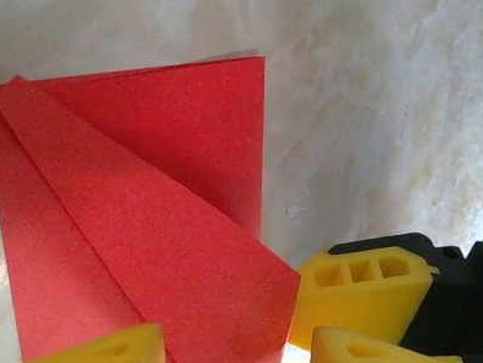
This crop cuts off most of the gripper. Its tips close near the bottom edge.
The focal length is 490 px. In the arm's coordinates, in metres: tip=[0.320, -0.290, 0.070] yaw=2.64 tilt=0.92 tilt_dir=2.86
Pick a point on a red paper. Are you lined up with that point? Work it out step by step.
Red paper: at (96, 227)
Going straight down, the gripper lands at: (76, 268)
Error right in the picture ≈ 0.007 m
Error up in the picture ≈ 0.011 m
Picture right, in the arm's axes = (cos(yaw), sin(yaw)) = (cos(2.64), sin(2.64)) = (-0.877, 0.481)
Picture up, in the arm's axes = (-sin(yaw), cos(yaw)) = (-0.481, -0.877)
Move = error right × picture right + error up × picture up = 0.007 × (-0.877, 0.481) + 0.011 × (-0.481, -0.877) = (-0.011, -0.006) m
Target = tip + move = (0.320, -0.290) + (-0.011, -0.006) = (0.309, -0.296) m
Distance to move = √((-0.011)² + (-0.006)²) = 0.013 m
Lined up (within 0.02 m)? 0.013 < 0.02, so yes
